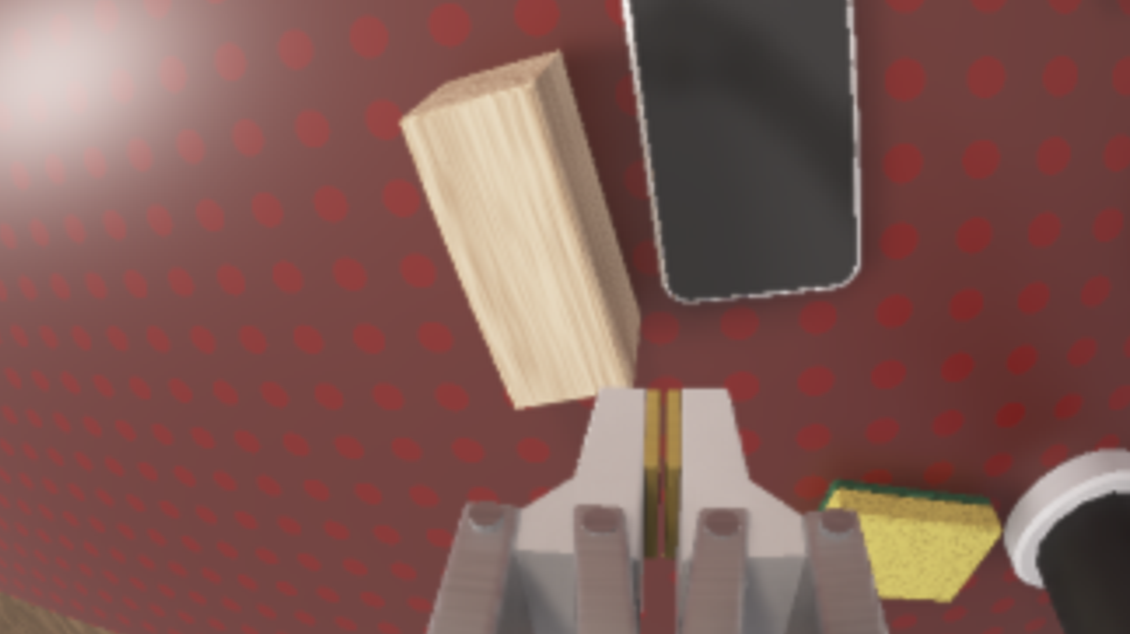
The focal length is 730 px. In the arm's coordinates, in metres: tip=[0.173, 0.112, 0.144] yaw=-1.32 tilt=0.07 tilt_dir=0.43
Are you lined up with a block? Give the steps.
Block: at (530, 229)
Going straight down, the gripper lands at: (673, 161)
Gap right in the image ≈ -0.042 m
Gap up in the image ≈ -0.008 m
Image right, in the arm's axes = (cos(yaw), sin(yaw)) = (cos(-1.32), sin(-1.32)) = (0.248, -0.969)
Image up, in the arm's axes = (-sin(yaw), cos(yaw)) = (0.969, 0.248)
Move = gap right × image right + gap up × image up = -0.042 × (0.248, -0.969) + (-0.008) × (0.969, 0.248) = (-0.018, 0.039) m
Target = tip + move = (0.173, 0.112) + (-0.018, 0.039) = (0.155, 0.151) m
Distance to move = √((-0.018)² + 0.039²) = 0.043 m
Lined up (within 0.02 m)? 0.043 ≥ 0.02, so no
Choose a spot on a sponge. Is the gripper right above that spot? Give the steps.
Sponge: at (918, 537)
Going straight down, the gripper lands at: (673, 161)
Gap right in the image ≈ 0.118 m
Gap up in the image ≈ -0.174 m
Image right, in the arm's axes = (cos(yaw), sin(yaw)) = (cos(-1.32), sin(-1.32)) = (0.248, -0.969)
Image up, in the arm's axes = (-sin(yaw), cos(yaw)) = (0.969, 0.248)
Move = gap right × image right + gap up × image up = 0.118 × (0.248, -0.969) + (-0.174) × (0.969, 0.248) = (-0.139, -0.157) m
Target = tip + move = (0.173, 0.112) + (-0.139, -0.157) = (0.034, -0.045) m
Distance to move = √((-0.139)² + (-0.157)²) = 0.210 m
Lined up (within 0.02 m)? 0.210 ≥ 0.02, so no
